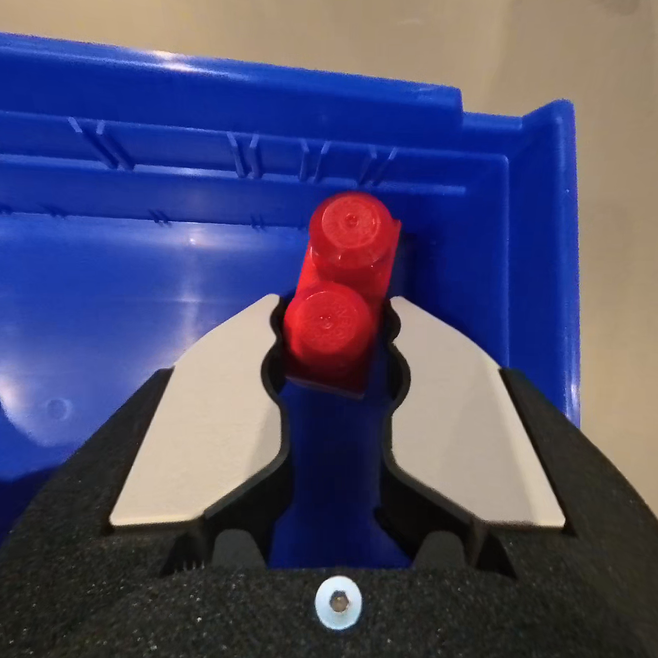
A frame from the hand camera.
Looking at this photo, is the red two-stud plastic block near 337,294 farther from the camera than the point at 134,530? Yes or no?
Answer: Yes
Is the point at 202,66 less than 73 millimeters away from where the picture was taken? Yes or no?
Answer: No
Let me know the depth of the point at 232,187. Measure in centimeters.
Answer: 16.1 centimeters from the camera.
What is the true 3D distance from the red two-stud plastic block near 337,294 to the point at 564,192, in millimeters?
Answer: It comes to 73 millimeters.
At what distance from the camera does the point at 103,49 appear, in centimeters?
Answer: The camera is 10.0 centimeters from the point at 103,49.
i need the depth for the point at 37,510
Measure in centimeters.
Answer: Somewhere near 6.4 centimeters.
